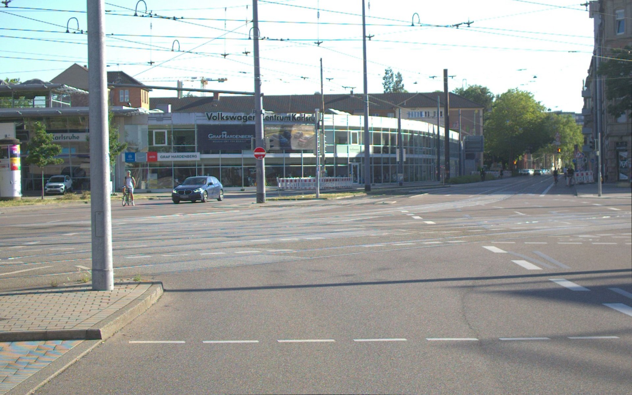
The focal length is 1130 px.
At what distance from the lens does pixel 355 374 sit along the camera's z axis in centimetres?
888

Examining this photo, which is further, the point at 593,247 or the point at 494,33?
the point at 494,33

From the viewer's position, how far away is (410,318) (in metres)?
12.4

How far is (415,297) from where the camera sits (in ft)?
47.7

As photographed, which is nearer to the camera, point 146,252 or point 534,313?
point 534,313

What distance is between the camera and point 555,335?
11.2 metres

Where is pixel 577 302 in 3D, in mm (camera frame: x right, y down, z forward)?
(3279, 1349, 14040)

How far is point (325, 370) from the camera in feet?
29.5

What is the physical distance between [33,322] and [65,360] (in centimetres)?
174

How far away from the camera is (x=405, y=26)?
30.0 meters

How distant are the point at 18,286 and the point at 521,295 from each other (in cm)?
685

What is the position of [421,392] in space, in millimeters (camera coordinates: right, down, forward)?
(781, 1430, 8177)

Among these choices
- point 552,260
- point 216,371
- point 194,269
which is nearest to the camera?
point 216,371

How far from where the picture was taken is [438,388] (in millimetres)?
8391

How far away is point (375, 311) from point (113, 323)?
11.3 ft

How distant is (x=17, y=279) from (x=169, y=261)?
11.0ft

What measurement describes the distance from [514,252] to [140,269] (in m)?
7.34

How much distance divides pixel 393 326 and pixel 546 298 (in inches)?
135

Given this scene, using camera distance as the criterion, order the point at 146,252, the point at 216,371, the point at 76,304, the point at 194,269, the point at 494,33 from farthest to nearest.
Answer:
1. the point at 494,33
2. the point at 146,252
3. the point at 194,269
4. the point at 76,304
5. the point at 216,371

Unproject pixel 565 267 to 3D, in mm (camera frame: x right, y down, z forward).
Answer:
(4157, 1212, 18614)

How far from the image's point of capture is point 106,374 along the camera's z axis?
28.5 feet

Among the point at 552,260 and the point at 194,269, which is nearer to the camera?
the point at 194,269

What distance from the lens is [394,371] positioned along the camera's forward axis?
9055 mm
